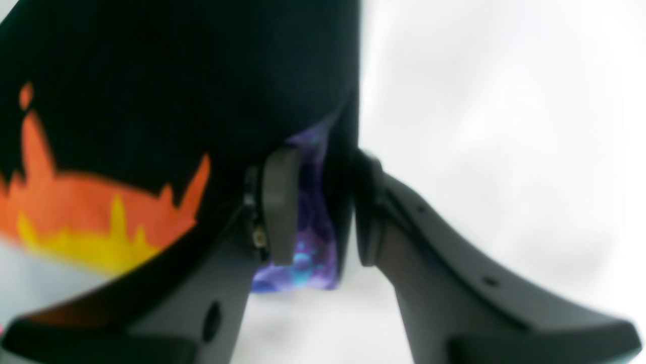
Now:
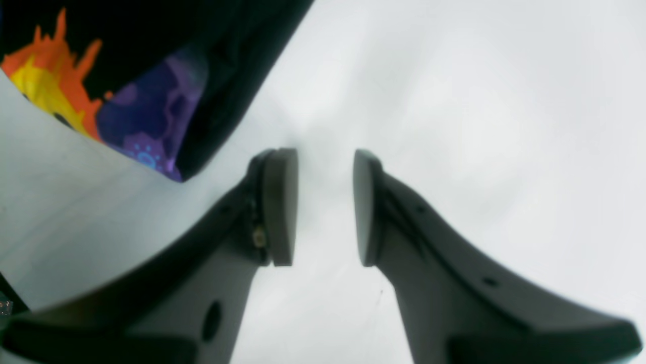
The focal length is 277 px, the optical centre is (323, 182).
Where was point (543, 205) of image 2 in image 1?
out of view
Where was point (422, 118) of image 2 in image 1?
[497, 104]
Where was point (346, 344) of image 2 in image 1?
out of view
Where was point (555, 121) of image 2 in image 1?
out of view
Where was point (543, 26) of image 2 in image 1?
out of view
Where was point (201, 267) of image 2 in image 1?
on the gripper
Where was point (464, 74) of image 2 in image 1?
[566, 35]
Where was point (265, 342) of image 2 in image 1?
out of view
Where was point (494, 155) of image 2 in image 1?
[616, 162]
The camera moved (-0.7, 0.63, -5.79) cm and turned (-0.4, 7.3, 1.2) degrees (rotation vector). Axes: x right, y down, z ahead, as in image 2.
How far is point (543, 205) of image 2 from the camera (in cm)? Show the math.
Same point in image 1: out of view, so can't triangulate
Depth ≈ 19.9 cm
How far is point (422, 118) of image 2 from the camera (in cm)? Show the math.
Same point in image 1: (497, 104)
Lens distortion: small
With the camera's turn undone = (497, 104) rotated by (0.4, -7.3, -1.2) degrees = (450, 104)
Shift in x = 450 - 422 = 28 px
Pixels from centre = 450 - 323 = 127 px
Depth = (focal length × move right - pixels from centre × move ahead) / shift = (277 × (-0.7) - 127 × (-5.79)) / 28 = (-193.9 - (-735.33)) / 28 = 541.43 / 28 = 19.3 cm
